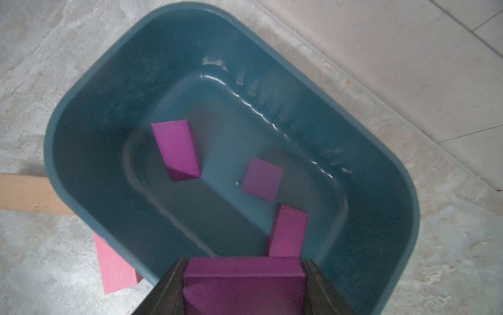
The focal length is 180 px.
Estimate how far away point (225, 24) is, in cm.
13.6
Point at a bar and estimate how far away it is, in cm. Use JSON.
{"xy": [288, 231], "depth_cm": 16.7}
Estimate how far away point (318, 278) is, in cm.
7.9
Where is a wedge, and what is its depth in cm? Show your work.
Location: (177, 148)
Endpoints: (169, 121), (185, 179)
Size in the image = √((185 − 169)² + (179 − 121)²) = 60 px
Actual size ≈ 5.4 cm
Distance = focal length × actual size ÷ size in the image = 180 × 5.4 ÷ 60 = 16.2 cm
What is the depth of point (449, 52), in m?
0.155
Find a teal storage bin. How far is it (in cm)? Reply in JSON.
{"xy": [108, 89], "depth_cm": 13.3}
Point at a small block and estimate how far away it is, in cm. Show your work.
Location: (262, 178)
Endpoints: (245, 173), (279, 185)
Size in the image = √((279 − 245)² + (185 − 173)²) = 36 px
Actual size ≈ 3.2 cm
Distance = focal length × actual size ÷ size in the image = 180 × 3.2 ÷ 36 = 16.0 cm
